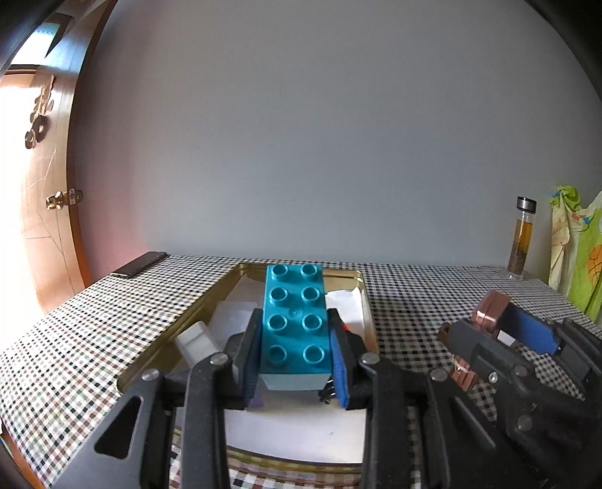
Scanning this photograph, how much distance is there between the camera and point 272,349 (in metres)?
0.092

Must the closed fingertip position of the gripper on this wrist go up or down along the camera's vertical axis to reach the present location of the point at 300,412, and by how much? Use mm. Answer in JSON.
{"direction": "down", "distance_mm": 93}

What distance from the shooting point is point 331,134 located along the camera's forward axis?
0.436 metres

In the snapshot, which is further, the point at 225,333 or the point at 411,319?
the point at 411,319

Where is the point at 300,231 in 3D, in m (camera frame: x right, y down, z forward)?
(0.015, -0.056, 0.512)

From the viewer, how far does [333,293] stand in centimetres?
34.5

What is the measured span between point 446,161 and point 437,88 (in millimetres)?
189

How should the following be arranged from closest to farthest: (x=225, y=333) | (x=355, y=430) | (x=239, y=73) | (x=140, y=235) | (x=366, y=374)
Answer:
(x=366, y=374)
(x=355, y=430)
(x=225, y=333)
(x=239, y=73)
(x=140, y=235)

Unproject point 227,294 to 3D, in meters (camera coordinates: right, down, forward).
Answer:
(-0.096, 0.053, 0.315)

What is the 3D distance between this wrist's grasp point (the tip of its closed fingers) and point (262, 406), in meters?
0.100

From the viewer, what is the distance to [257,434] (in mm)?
135

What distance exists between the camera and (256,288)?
0.347 meters

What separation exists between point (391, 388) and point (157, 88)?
75.9cm

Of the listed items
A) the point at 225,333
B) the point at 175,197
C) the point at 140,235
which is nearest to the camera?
the point at 225,333

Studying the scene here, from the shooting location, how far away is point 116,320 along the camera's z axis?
258 millimetres

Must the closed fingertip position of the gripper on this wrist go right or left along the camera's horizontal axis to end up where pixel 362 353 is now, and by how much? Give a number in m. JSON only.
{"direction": "right", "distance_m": 0.027}

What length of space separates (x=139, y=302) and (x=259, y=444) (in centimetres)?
30.3

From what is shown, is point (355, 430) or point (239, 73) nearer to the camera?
point (355, 430)

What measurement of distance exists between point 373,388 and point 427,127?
1.796 feet

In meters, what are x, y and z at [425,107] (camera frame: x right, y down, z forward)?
(0.300, -0.341, 0.380)

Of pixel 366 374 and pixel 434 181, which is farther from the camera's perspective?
pixel 434 181

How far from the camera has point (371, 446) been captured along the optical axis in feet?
0.135

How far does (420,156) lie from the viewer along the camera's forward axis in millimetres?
421

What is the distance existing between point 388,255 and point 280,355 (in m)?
0.471

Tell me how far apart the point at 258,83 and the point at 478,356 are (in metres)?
0.584

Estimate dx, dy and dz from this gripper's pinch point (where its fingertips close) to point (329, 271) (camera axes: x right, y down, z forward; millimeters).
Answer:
(53, -13, 210)

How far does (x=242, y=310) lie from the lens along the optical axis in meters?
0.263
